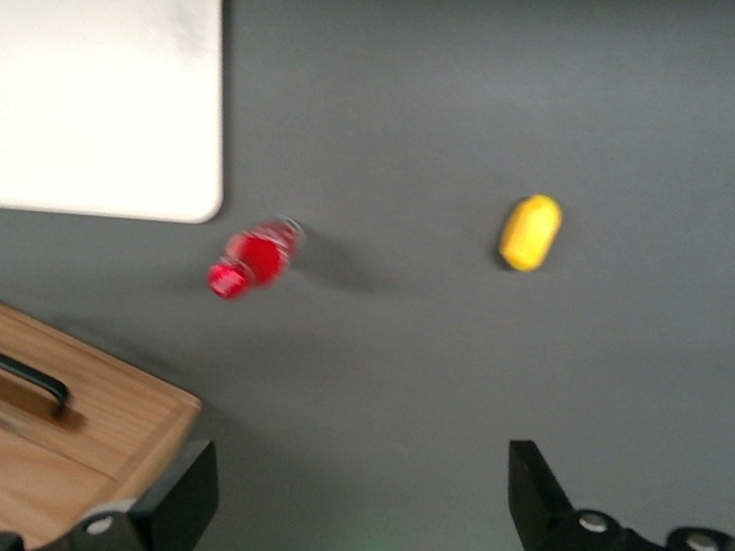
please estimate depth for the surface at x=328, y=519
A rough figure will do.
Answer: The depth of the surface at x=328, y=519 is 65 centimetres.
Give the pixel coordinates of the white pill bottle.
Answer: I'd need a view that shows the white pill bottle, and this one doesn't.
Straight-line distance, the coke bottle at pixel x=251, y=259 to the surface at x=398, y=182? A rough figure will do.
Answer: The distance separating the coke bottle at pixel x=251, y=259 and the surface at x=398, y=182 is roughly 19 centimetres.
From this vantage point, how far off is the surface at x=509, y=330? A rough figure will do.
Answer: The distance between the lens and the surface at x=509, y=330 is 57 centimetres.
